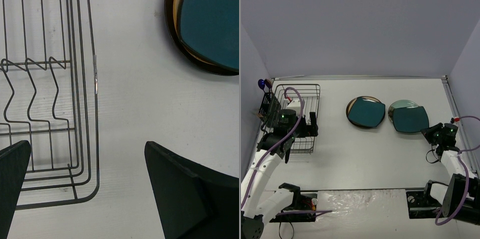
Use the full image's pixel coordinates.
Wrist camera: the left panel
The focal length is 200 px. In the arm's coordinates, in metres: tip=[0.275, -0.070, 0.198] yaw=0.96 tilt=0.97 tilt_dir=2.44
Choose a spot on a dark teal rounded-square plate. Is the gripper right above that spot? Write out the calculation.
Dark teal rounded-square plate: pixel (221, 30)
Going straight down, the gripper lands at: (77, 140)
Offset right in the picture ≈ 0.238 m
Offset up in the picture ≈ 0.187 m
Picture right, in the arm's axes = (cos(yaw), sin(yaw)) = (cos(0.96), sin(0.96)) = (0.574, 0.819)
Picture up, in the arm's axes = (-sin(yaw), cos(yaw)) = (-0.819, 0.574)
Move = offset right · picture right + offset up · picture up = 0.238 · (0.574, 0.819) + 0.187 · (-0.819, 0.574) = (-0.017, 0.302) m
Target = tip + move = (0.275, -0.070) + (-0.017, 0.302) = (0.258, 0.232) m
Distance to move = √((-0.017)² + 0.302²) = 0.302 m
Lined up (within 0.02 m)? 0.302 ≥ 0.02, so no
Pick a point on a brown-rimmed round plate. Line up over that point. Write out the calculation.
Brown-rimmed round plate: pixel (175, 35)
Going straight down, the gripper lands at: (77, 140)
Offset right in the picture ≈ 0.156 m
Offset up in the picture ≈ 0.174 m
Picture right, in the arm's axes = (cos(yaw), sin(yaw)) = (cos(0.96), sin(0.96)) = (0.574, 0.819)
Picture up, in the arm's axes = (-sin(yaw), cos(yaw)) = (-0.819, 0.574)
Move = offset right · picture right + offset up · picture up = 0.156 · (0.574, 0.819) + 0.174 · (-0.819, 0.574) = (-0.053, 0.228) m
Target = tip + move = (0.275, -0.070) + (-0.053, 0.228) = (0.222, 0.158) m
Distance to move = √((-0.053)² + 0.228²) = 0.234 m
Lined up to begin with (within 0.02 m)? 0.234 ≥ 0.02, so no
